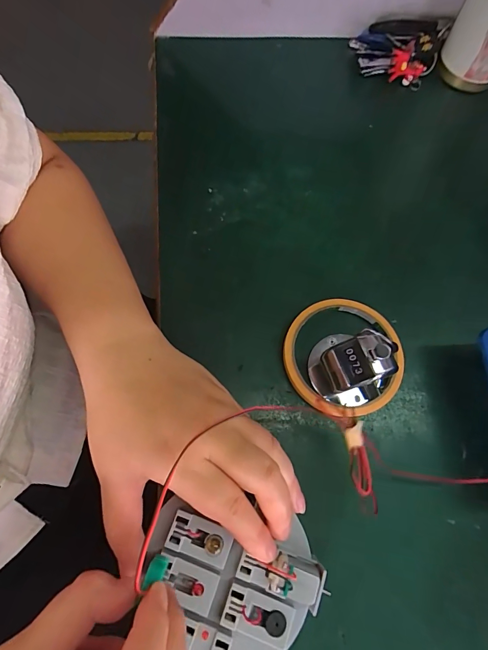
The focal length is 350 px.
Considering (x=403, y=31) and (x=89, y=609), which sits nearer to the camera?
(x=89, y=609)

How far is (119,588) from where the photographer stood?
174mm

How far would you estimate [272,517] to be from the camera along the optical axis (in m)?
0.20

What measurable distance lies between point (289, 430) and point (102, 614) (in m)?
0.15

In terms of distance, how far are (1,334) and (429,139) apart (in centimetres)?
45.6

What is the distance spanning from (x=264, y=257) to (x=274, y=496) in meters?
0.19

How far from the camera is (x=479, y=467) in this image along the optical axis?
25.1 cm

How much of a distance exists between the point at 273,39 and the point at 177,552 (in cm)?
47.6

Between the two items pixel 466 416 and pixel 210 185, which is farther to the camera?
pixel 210 185

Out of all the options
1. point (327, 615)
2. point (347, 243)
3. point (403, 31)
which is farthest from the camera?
point (403, 31)

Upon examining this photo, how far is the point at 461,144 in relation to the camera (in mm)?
406

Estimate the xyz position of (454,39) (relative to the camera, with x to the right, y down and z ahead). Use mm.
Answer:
(211, -288, 354)

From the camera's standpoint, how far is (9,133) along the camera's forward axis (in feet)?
0.79

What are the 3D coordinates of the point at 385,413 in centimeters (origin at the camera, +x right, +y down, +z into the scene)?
(10.5, 6.6, 26.1)

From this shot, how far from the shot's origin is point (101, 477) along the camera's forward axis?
0.667 ft

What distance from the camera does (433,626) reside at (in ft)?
0.72

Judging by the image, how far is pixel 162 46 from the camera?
363 mm

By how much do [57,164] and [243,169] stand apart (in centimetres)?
15.9

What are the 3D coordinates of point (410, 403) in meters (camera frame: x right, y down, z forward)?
(0.125, 0.059, 0.266)

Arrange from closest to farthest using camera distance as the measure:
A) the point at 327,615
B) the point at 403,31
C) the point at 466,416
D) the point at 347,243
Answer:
the point at 327,615 → the point at 466,416 → the point at 347,243 → the point at 403,31

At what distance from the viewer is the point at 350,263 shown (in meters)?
0.31

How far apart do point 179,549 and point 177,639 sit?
45 mm

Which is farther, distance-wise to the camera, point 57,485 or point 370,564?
point 57,485
